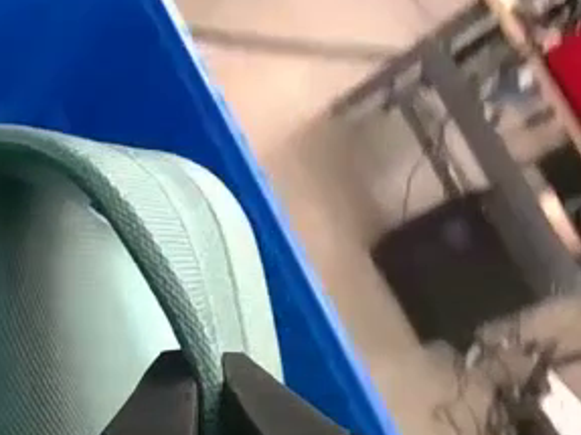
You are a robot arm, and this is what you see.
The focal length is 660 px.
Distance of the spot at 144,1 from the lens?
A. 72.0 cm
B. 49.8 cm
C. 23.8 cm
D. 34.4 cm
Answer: B
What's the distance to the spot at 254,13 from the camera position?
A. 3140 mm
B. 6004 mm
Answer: A
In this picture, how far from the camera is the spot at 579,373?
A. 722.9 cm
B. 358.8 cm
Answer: B
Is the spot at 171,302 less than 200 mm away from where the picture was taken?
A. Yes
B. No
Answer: A
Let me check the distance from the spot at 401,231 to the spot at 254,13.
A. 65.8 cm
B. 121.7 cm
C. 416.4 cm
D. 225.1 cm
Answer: B
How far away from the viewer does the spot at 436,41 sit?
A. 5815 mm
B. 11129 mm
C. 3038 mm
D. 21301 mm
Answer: C
